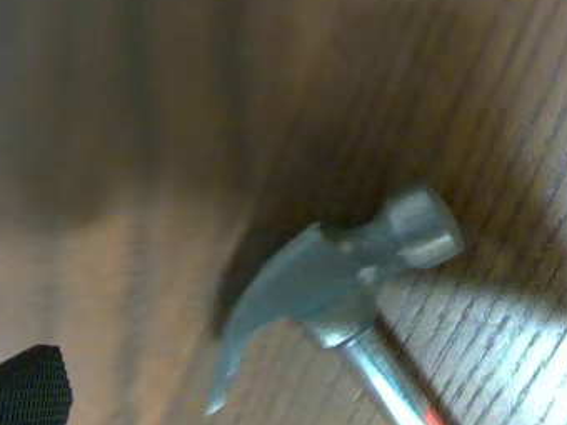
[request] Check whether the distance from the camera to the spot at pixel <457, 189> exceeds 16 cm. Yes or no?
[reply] no
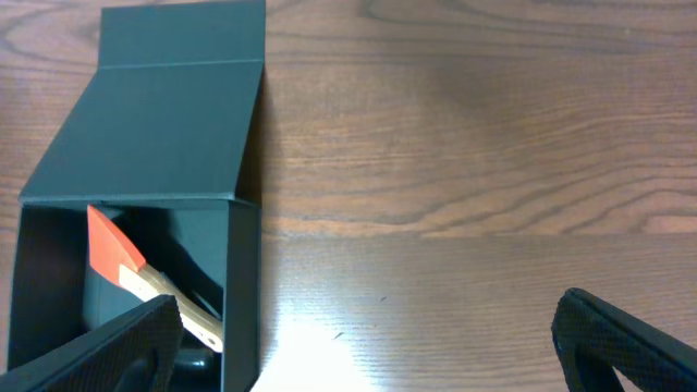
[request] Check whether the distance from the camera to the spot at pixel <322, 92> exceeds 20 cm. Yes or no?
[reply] yes
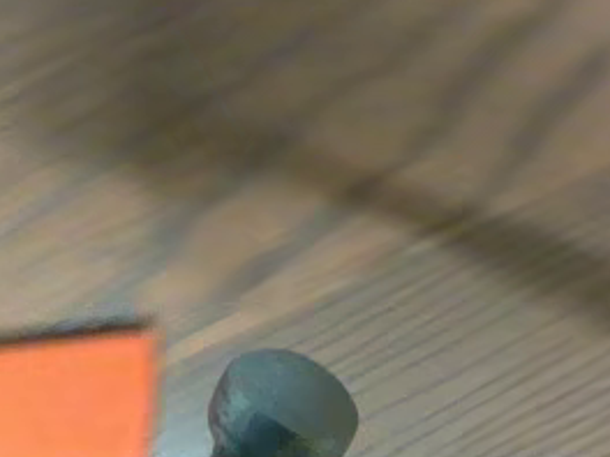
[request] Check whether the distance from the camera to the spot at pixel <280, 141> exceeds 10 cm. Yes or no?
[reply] yes
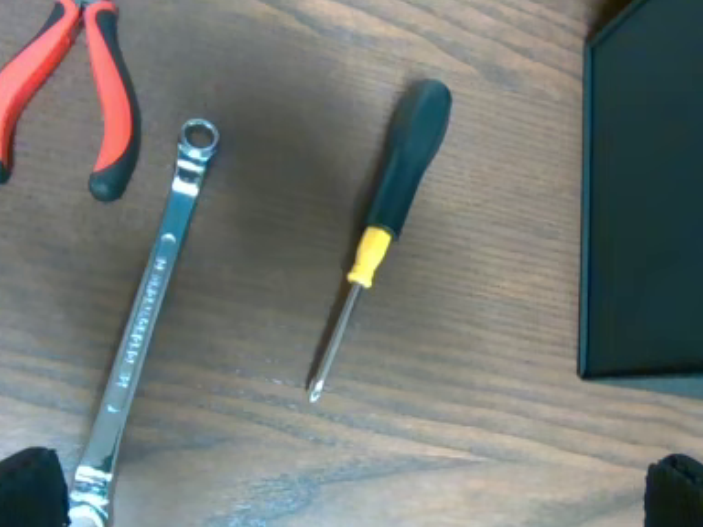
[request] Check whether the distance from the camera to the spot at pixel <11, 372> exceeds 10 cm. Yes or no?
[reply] yes
